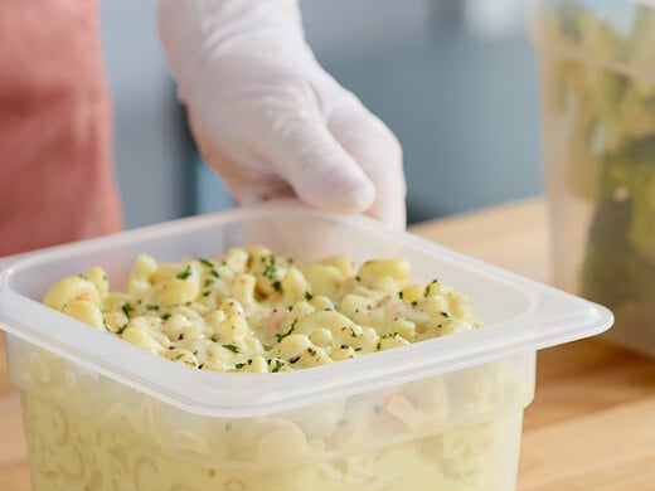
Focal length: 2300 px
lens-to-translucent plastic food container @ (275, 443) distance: 728 mm
